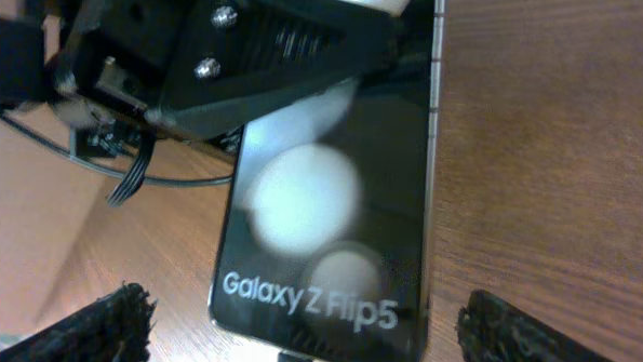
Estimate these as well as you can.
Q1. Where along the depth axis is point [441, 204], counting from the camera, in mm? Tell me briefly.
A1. Point [441, 204] is at a depth of 216 millimeters.

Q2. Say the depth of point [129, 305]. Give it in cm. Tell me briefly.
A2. Point [129, 305] has a depth from the camera of 8.4 centimeters.

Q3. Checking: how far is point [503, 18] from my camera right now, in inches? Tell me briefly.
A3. In camera coordinates, point [503, 18] has a depth of 9.3 inches.

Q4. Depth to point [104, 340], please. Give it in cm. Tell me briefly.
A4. The distance from the camera to point [104, 340] is 7.5 centimeters.

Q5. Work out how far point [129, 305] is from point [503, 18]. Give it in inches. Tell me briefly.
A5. Measured point to point, point [129, 305] and point [503, 18] are 10.5 inches apart.

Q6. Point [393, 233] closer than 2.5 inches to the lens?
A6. no

